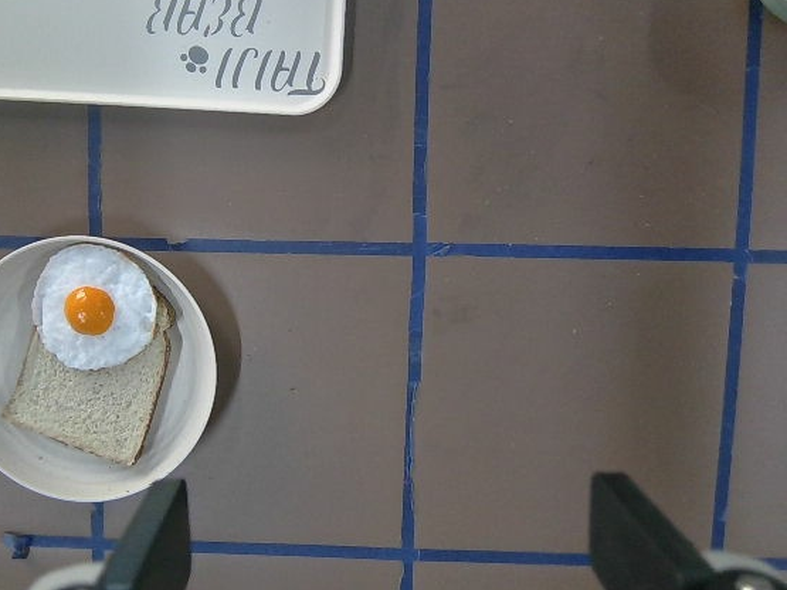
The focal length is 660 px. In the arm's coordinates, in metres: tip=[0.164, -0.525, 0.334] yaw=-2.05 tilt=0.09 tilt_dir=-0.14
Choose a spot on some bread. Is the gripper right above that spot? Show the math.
Bread: at (98, 412)
Spot straight below the gripper: (367, 316)
Offset right in the picture ≈ -0.205 m
Offset up in the picture ≈ -0.066 m
Picture right, in the arm's axes = (cos(yaw), sin(yaw)) = (cos(-2.05), sin(-2.05)) = (-0.461, -0.887)
Picture up, in the arm's axes = (-sin(yaw), cos(yaw)) = (0.887, -0.461)
Move = offset right × picture right + offset up × picture up = -0.205 × (-0.461, -0.887) + (-0.066) × (0.887, -0.461) = (0.036, 0.212) m
Target = tip + move = (0.164, -0.525) + (0.036, 0.212) = (0.200, -0.313) m
Distance to move = √(0.036² + 0.212²) = 0.215 m
Lined up (within 0.02 m)? 0.215 ≥ 0.02, so no
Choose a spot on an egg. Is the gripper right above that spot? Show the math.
Egg: at (95, 302)
Spot straight below the gripper: (367, 316)
Offset right in the picture ≈ -0.196 m
Offset up in the picture ≈ 0.019 m
Picture right, in the arm's axes = (cos(yaw), sin(yaw)) = (cos(-2.05), sin(-2.05)) = (-0.461, -0.887)
Picture up, in the arm's axes = (-sin(yaw), cos(yaw)) = (0.887, -0.461)
Move = offset right × picture right + offset up × picture up = -0.196 × (-0.461, -0.887) + 0.019 × (0.887, -0.461) = (0.107, 0.165) m
Target = tip + move = (0.164, -0.525) + (0.107, 0.165) = (0.271, -0.360) m
Distance to move = √(0.107² + 0.165²) = 0.197 m
Lined up (within 0.02 m)? 0.197 ≥ 0.02, so no
